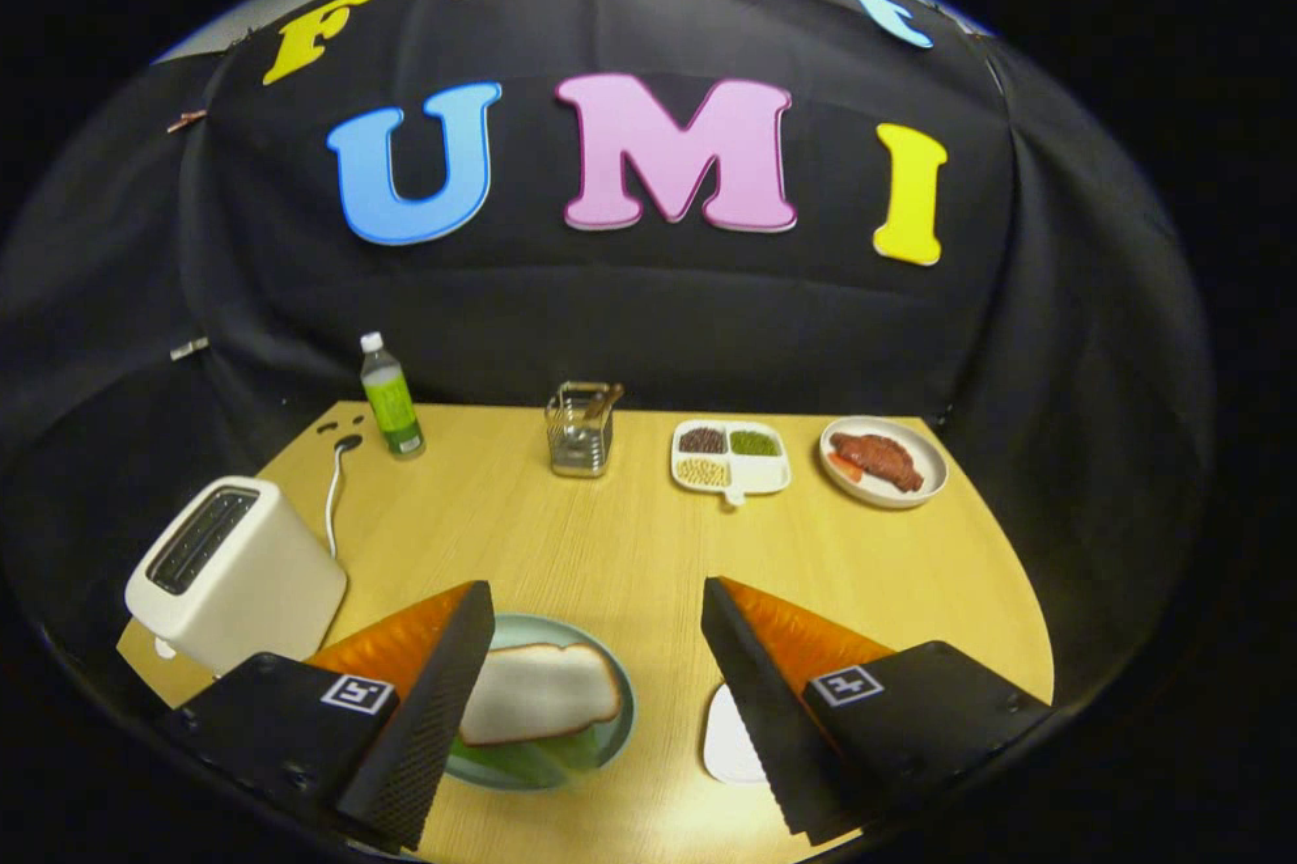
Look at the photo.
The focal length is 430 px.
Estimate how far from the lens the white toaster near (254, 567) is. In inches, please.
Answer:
9.9 in, roughly.
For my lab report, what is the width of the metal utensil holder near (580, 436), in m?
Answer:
About 0.087 m across.
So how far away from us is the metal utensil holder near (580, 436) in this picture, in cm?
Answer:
About 56.4 cm.
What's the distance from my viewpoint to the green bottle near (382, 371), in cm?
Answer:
Depth: 57.2 cm.
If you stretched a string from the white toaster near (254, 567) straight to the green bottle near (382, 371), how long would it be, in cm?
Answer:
Roughly 39.2 cm in a straight line.
